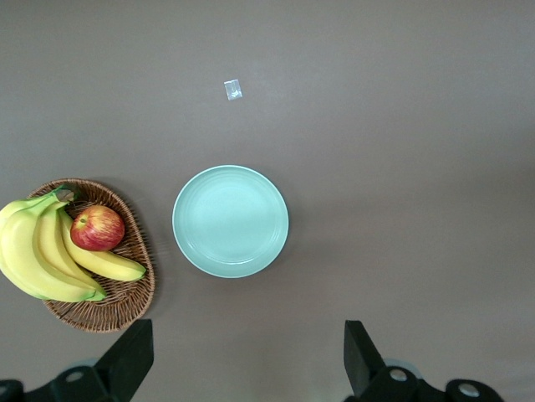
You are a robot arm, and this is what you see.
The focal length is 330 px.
how much to nudge the hand left or right for the red-yellow apple
Round it. Reply in plain English.
Approximately 10 inches left.
How far off is the plate at 231,222 from whoever took this picture? Round it. Reply in plain English.
Depth: 23 inches.
The gripper needs to line up with the plate at 231,222; what side-to-side move does that take? Round it. Reply in plain English.
2 inches left, roughly.
